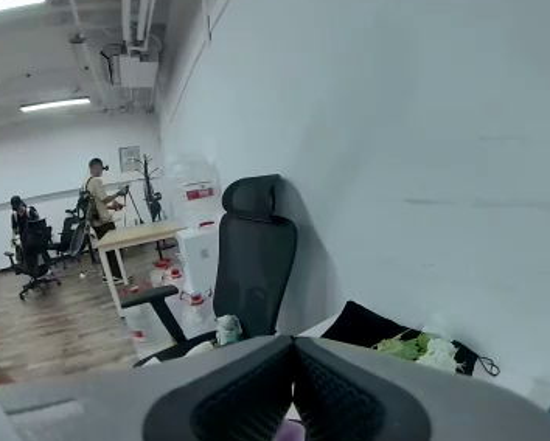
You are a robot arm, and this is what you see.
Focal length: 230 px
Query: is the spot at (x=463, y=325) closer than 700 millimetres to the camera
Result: Yes.
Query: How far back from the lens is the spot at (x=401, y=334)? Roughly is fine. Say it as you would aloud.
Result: Four hundred sixty-five millimetres.
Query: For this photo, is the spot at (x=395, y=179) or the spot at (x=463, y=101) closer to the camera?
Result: The spot at (x=463, y=101).
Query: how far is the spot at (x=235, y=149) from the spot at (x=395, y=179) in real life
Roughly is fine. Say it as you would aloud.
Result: Nine hundred eighty-four millimetres.
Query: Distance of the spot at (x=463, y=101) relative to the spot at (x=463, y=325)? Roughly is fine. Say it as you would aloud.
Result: Four hundred twenty-six millimetres.
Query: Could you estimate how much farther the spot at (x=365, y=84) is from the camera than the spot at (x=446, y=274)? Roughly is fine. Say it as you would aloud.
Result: One hundred twenty-four millimetres.
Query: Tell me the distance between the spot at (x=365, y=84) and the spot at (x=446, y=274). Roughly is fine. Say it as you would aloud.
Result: Four hundred seventy-seven millimetres.
